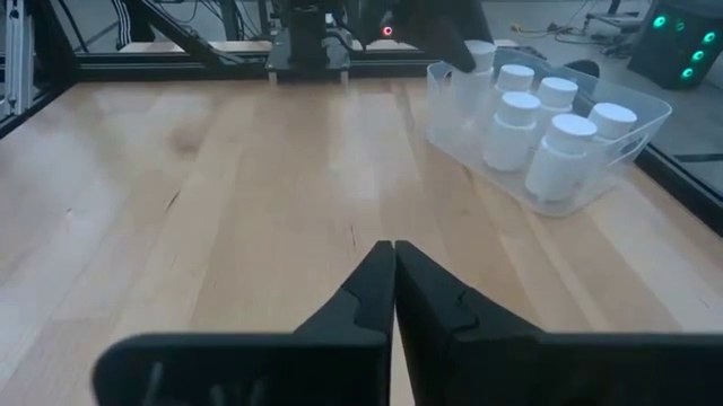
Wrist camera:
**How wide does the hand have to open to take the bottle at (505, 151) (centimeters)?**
3.7 centimeters

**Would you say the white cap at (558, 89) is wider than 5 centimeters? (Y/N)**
N

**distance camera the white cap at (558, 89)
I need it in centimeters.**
36.7 centimeters

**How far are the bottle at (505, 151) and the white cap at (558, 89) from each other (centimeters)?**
8.3 centimeters

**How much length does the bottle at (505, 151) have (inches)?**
2.9 inches

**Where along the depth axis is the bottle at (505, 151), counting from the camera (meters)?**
0.363 meters

